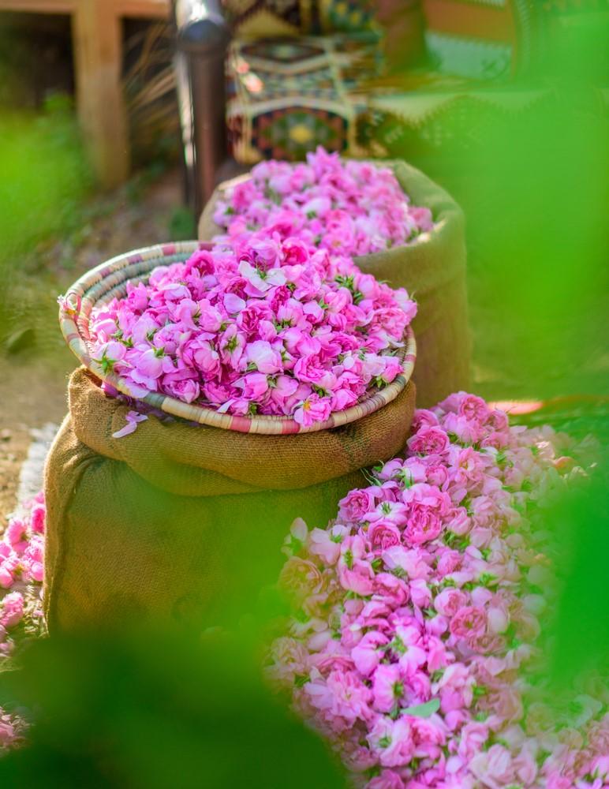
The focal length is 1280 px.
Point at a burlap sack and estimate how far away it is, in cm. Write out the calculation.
Pixel: (186, 507)
Endpoints: (47, 545), (404, 444)
Size in the image = sqrt((404 - 47)^2 + (545 - 444)^2) = 371 px
Real size ≈ 42.2 cm
Distance from the camera = focal length * real size / size in the image = 1280 * 42.2 / 371 = 145.6 cm
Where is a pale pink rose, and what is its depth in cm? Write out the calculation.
Pixel: (368, 652)
Endpoints: (360, 672), (378, 633)
Size in the image = sqrt((378 - 360)^2 + (672 - 633)^2) = 43 px
Real size ≈ 4.5 cm
Distance from the camera = focal length * real size / size in the image = 1280 * 4.5 / 43 = 134.0 cm
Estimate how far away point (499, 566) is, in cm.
139.5
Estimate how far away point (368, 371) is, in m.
1.48
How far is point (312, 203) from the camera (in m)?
1.88
